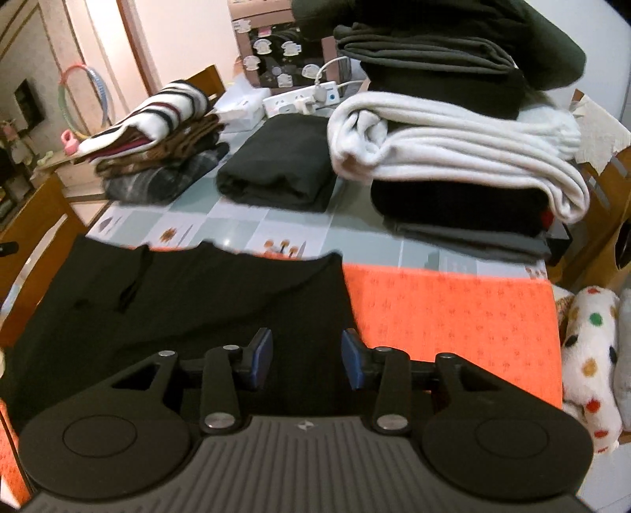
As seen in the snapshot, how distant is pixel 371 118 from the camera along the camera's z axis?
0.261m

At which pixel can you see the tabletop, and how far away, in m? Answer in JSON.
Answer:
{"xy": [355, 233], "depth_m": 0.375}

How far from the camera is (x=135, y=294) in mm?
347

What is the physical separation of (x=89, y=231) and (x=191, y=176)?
25.7 cm

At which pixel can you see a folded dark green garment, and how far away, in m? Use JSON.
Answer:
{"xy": [280, 166], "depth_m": 0.373}

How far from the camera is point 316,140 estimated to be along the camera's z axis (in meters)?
0.409

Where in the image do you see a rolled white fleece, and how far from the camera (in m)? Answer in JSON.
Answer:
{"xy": [454, 138], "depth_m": 0.249}

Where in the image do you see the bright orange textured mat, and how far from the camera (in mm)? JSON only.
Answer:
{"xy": [454, 312], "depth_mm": 284}

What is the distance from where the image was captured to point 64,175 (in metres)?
2.347

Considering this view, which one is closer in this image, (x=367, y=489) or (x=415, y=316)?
(x=367, y=489)

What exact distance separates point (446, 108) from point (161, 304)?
1.282 ft

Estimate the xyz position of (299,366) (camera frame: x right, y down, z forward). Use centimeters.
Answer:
(-0.9, 9.4, 26.6)

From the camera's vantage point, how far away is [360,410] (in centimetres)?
23.1

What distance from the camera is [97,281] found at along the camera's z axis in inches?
14.49

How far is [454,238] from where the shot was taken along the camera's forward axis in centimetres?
32.1

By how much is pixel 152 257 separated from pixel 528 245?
50.4 centimetres

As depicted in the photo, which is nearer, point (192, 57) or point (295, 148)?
point (295, 148)

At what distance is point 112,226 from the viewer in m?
0.479

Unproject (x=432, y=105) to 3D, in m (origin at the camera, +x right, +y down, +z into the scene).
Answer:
(0.124, -0.162, 0.245)

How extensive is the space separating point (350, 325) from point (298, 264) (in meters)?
0.090

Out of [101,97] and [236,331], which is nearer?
[236,331]

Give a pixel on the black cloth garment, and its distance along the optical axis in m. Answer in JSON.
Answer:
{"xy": [189, 292], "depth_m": 0.327}
